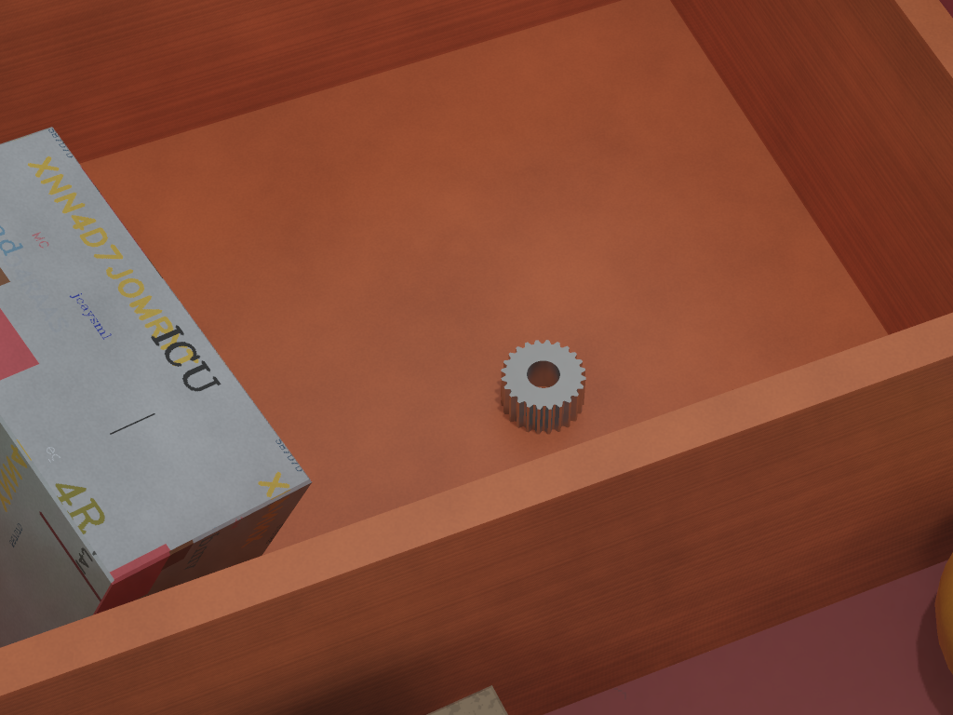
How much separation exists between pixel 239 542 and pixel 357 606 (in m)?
0.050

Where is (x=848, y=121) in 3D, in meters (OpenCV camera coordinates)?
(0.116, -0.074, 0.630)

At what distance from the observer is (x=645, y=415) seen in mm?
634

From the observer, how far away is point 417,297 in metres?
0.661

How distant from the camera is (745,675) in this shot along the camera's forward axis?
58.6 centimetres

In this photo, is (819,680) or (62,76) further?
(62,76)

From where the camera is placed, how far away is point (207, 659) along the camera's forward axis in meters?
0.475

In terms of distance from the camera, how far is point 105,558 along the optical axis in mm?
480

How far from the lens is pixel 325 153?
697 millimetres

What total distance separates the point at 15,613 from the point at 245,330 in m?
0.157

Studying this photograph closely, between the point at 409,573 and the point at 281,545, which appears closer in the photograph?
the point at 409,573

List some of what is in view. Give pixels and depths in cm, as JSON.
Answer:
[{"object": "gear", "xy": [539, 400], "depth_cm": 62.0}]

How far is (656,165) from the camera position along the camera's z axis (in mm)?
693

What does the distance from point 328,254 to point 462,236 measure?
0.045 m

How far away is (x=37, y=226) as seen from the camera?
52.5 centimetres

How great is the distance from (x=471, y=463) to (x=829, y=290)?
135 millimetres

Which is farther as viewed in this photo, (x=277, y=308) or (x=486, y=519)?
(x=277, y=308)

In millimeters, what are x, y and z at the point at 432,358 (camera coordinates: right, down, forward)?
(-14, 0, 647)
